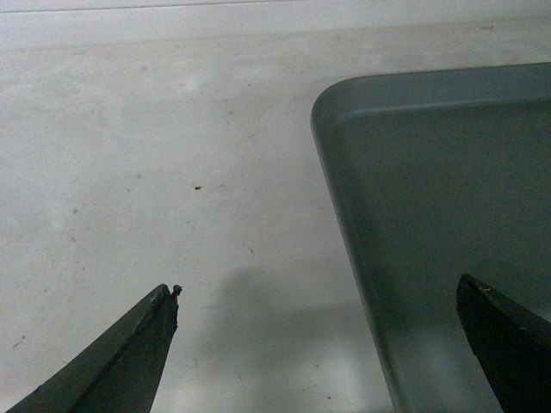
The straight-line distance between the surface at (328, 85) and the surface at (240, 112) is six centimetres.
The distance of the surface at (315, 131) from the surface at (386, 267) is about seven centimetres.
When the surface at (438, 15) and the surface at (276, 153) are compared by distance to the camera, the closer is the surface at (276, 153).
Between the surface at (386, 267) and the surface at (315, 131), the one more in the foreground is the surface at (386, 267).
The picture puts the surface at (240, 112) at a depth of nineteen centimetres.
